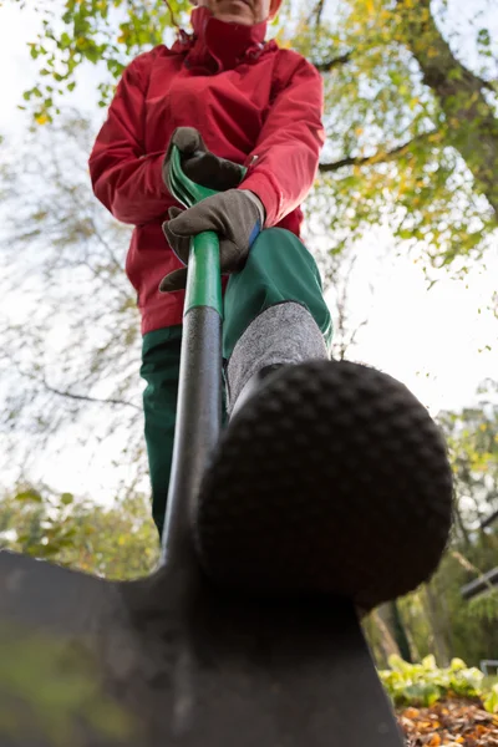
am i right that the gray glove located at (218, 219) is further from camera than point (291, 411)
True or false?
true
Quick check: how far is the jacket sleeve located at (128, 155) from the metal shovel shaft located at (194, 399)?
I'd say 88 centimeters.
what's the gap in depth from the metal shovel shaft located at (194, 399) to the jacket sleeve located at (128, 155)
Approximately 72 centimeters.
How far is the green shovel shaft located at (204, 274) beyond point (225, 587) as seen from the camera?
The green shovel shaft located at (204, 274) sits 40 centimeters further back.
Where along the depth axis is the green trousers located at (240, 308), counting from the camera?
130 centimeters from the camera.
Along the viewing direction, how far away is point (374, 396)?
Estimated at 80 centimeters.
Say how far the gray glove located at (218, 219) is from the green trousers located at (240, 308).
13 centimeters or so.
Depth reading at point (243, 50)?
Roughly 186 centimeters from the viewpoint.
